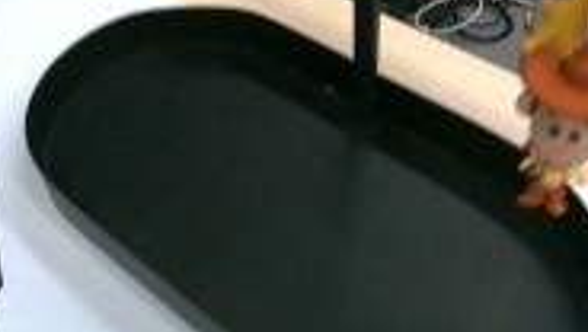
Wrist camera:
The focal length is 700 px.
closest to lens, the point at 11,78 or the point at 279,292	The point at 279,292
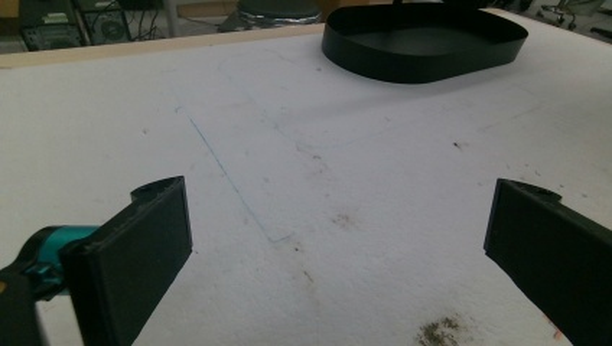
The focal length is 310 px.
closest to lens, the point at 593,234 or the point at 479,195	The point at 593,234
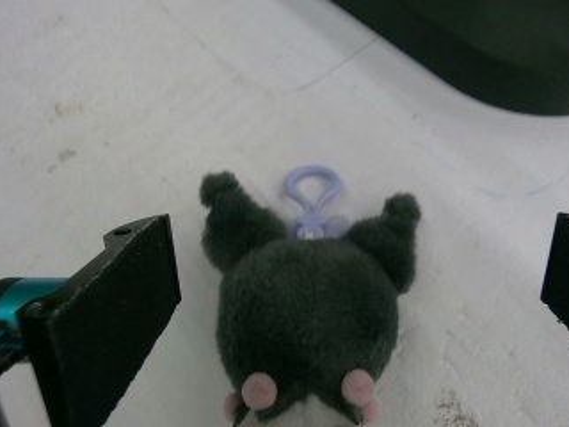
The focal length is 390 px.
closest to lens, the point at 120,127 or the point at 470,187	The point at 470,187
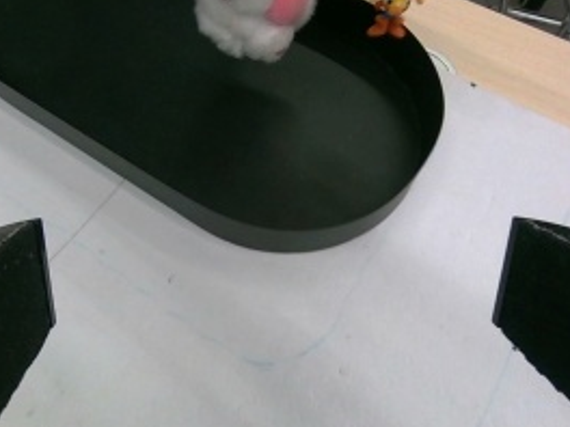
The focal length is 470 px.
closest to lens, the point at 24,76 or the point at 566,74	The point at 24,76
